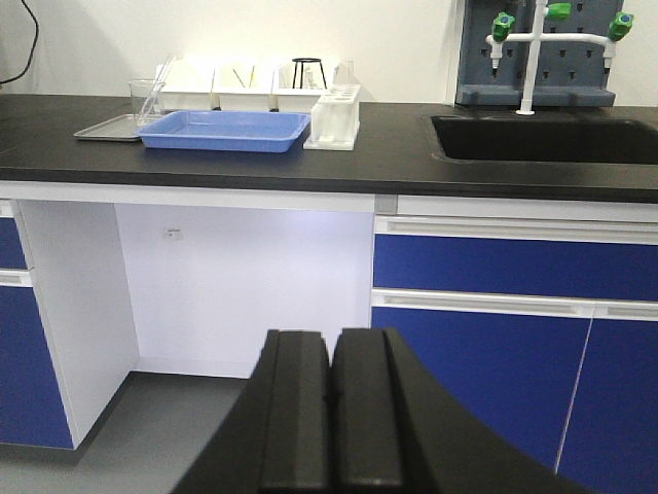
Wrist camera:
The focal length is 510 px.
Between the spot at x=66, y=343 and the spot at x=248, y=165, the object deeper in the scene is the spot at x=66, y=343.
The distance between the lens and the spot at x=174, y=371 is 153 centimeters.
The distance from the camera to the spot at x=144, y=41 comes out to 151 centimeters.
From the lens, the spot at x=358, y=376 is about 10 centimeters away.
